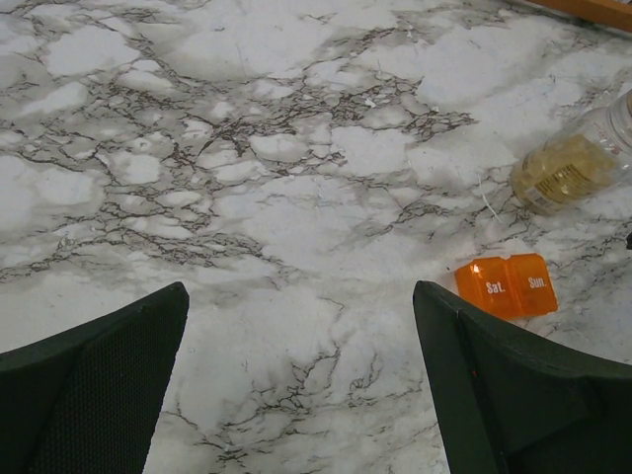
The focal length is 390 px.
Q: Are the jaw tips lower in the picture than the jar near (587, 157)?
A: Yes.
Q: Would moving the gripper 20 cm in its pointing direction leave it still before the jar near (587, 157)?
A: No.
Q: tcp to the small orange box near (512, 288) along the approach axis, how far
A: 5.0 cm.
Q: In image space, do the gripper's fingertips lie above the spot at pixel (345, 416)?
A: Yes.
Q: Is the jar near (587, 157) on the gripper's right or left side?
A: Right.
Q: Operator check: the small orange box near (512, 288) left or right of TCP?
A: Right.
